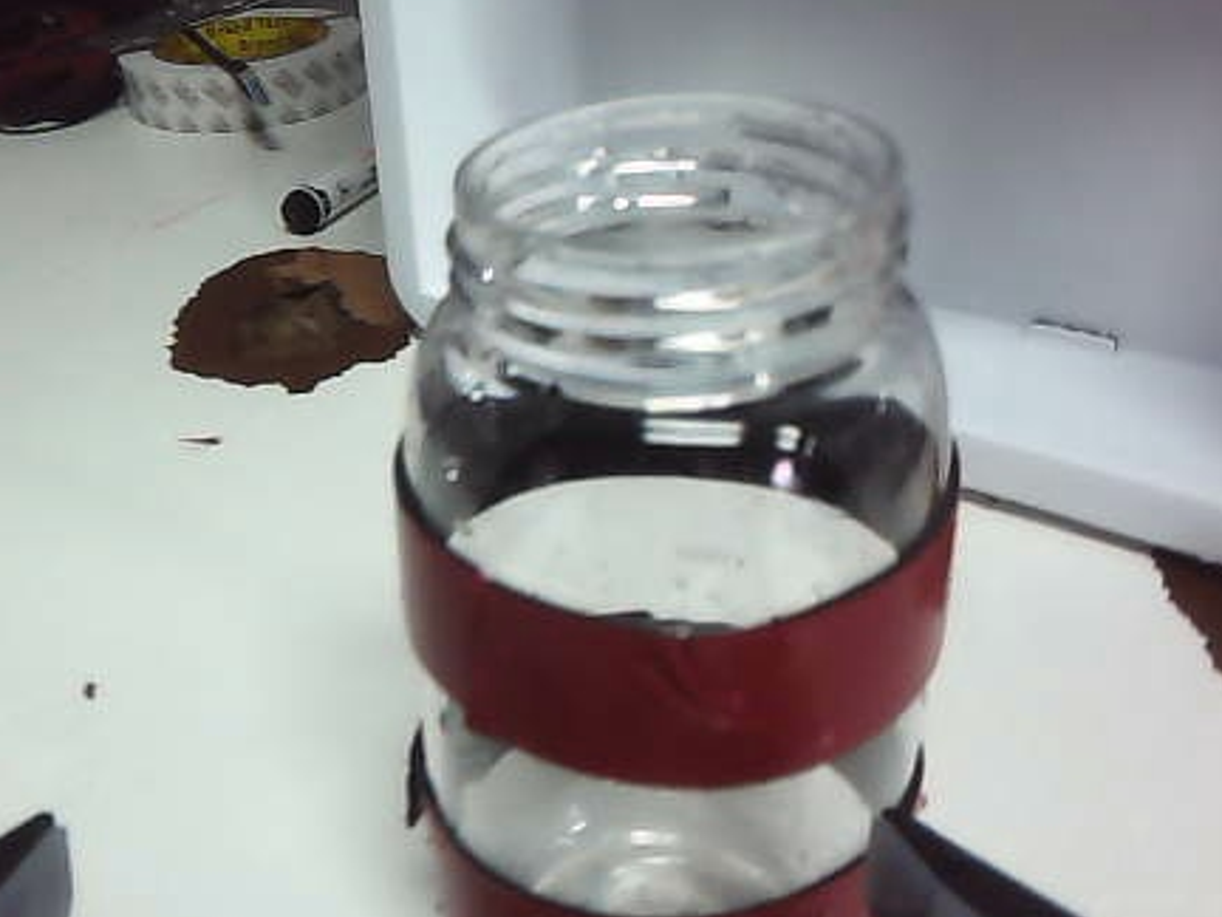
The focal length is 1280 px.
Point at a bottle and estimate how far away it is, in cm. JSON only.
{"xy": [674, 465], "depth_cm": 12.4}
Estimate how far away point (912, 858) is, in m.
0.099
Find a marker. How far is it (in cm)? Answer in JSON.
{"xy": [329, 196], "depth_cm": 47.9}
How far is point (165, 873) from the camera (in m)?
0.227
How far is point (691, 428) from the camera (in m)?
0.123
